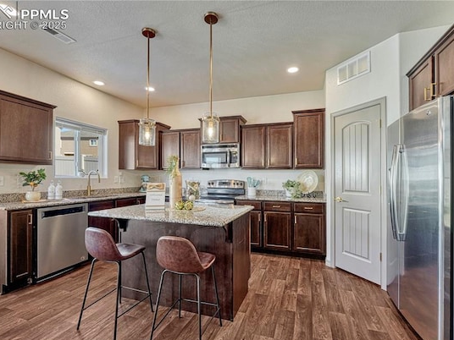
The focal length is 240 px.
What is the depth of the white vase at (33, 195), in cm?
308.4
